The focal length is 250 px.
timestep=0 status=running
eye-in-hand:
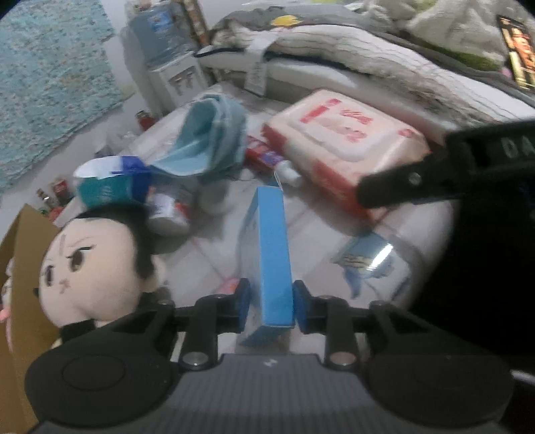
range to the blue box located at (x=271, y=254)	14.0 cm
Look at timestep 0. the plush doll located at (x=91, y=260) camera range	16.7 cm
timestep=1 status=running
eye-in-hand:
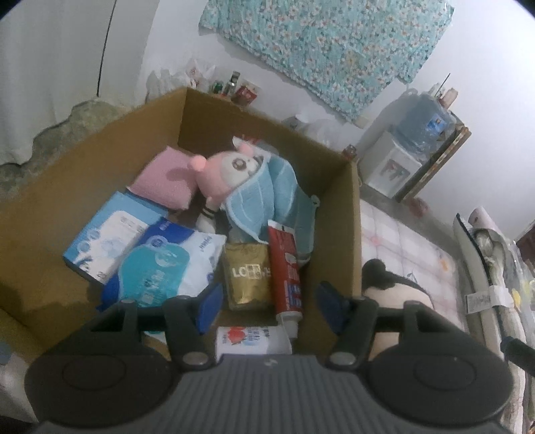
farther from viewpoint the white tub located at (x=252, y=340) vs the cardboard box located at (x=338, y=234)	the cardboard box
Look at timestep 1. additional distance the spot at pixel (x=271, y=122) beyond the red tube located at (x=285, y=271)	7.0 cm
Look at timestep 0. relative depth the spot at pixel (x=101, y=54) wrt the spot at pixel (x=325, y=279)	76.8 cm
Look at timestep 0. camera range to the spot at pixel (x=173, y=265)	25.8 cm
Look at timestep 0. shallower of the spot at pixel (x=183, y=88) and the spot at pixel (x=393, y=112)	the spot at pixel (x=393, y=112)
